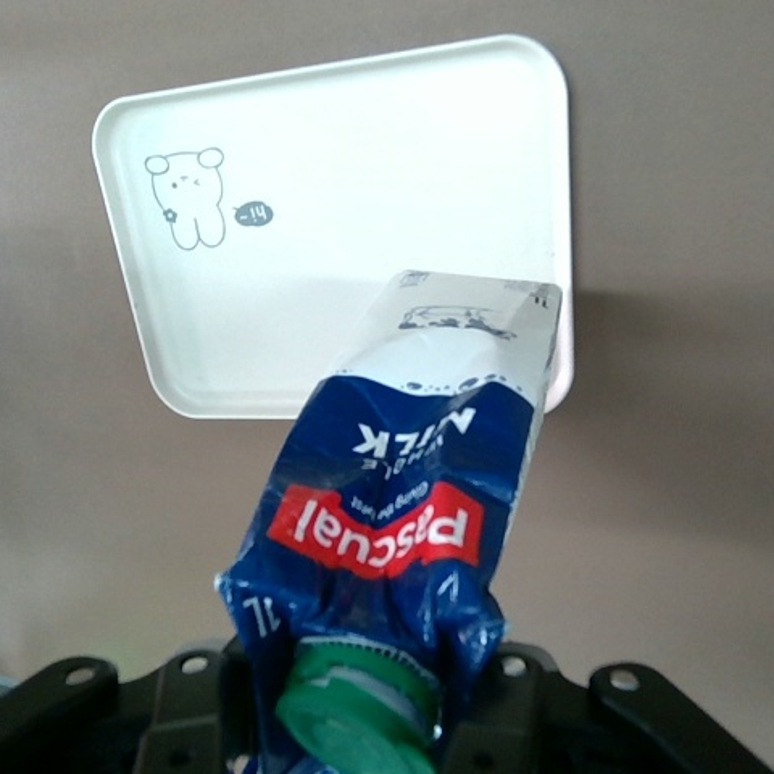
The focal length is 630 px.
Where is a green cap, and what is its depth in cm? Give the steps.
Location: (358, 710)
Endpoints: (276, 707), (437, 707)
Apparent span = 437 − 276 = 161 px
True span ≈ 2.9 cm
Depth = focal length × true span ÷ apparent span = 630 × 2.9 ÷ 161 = 11.3 cm
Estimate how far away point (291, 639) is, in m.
0.122
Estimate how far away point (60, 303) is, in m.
0.477
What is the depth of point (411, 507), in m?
0.131
